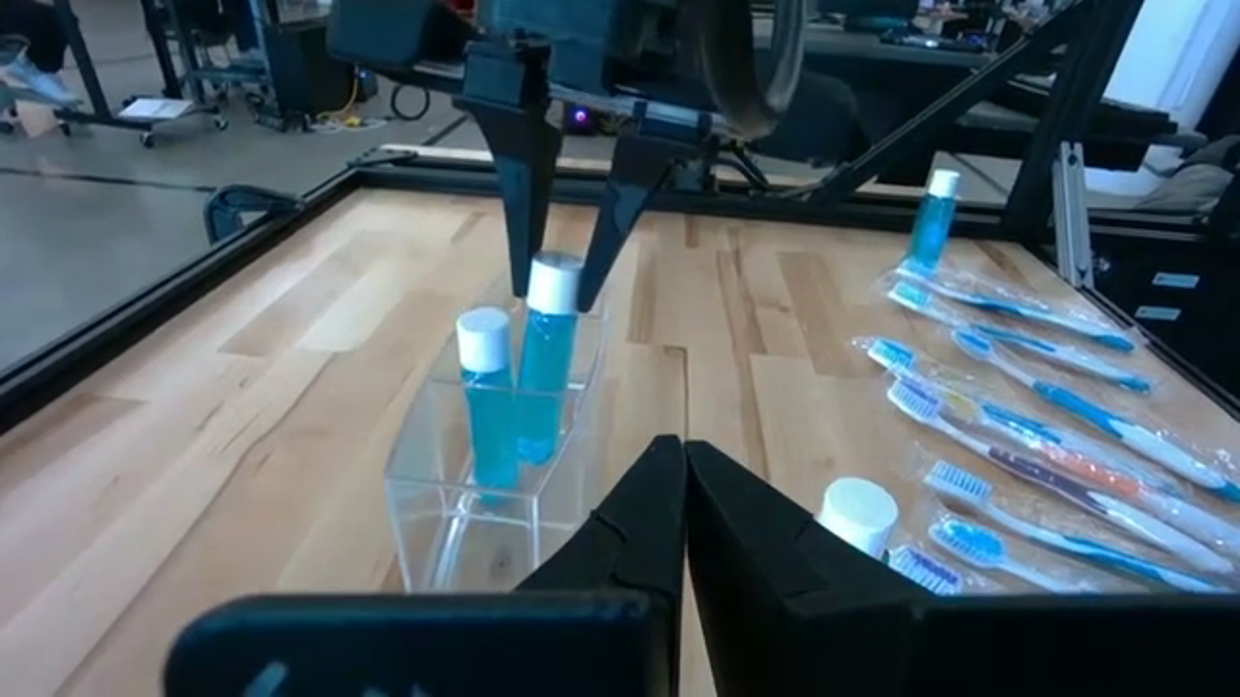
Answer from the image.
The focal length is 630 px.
> How wide is the white-capped blue bottle near (557, 268), for grasping purposes?
2.0 centimeters.
> how far away is the cap near (859, 514) from the camera in this shot
(a) 6.1 centimeters (b) 20.0 centimeters (c) 11.0 centimeters
b
> What's the z-distance of the white-capped blue bottle near (557, 268) from the camera?
(a) 15.9 centimeters (b) 10.2 centimeters (c) 6.6 centimeters (d) 24.8 centimeters
d
